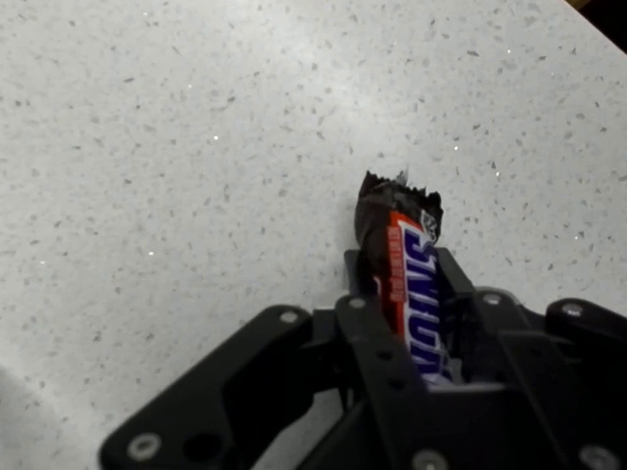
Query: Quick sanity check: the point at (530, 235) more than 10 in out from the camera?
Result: No
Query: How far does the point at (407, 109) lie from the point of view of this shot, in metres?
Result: Somewhere near 0.188 m.
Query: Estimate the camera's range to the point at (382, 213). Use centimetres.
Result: Somewhere near 16.2 cm.
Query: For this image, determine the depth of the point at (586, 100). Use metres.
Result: About 0.191 m.
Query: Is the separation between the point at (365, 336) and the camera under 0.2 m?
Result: Yes
